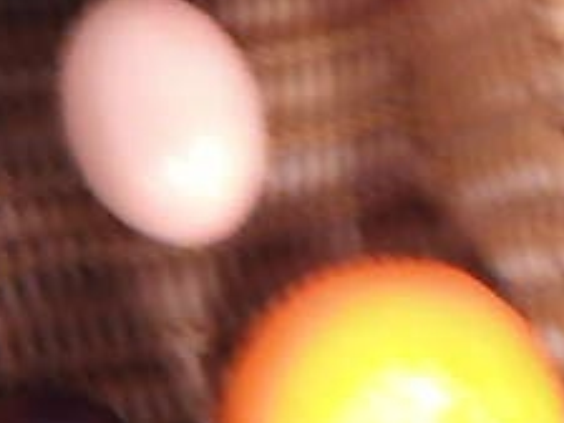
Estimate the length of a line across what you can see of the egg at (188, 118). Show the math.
Physical span ≈ 4.4 cm
Endpoints: (61, 118), (263, 118)
Span in pixels = 263 - 61 = 202 px
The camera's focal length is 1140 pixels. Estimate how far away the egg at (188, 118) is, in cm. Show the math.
Distance = focal length × physical span / span in pixels = 1140 × 4.4 / 202 = 24.8 cm
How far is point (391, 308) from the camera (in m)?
0.238
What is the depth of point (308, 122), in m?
0.299
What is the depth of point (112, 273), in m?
0.281
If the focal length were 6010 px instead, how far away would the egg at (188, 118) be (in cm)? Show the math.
Distance = focal length × physical span / span in pixels = 6010 × 4.4 / 202 = 130.9 cm
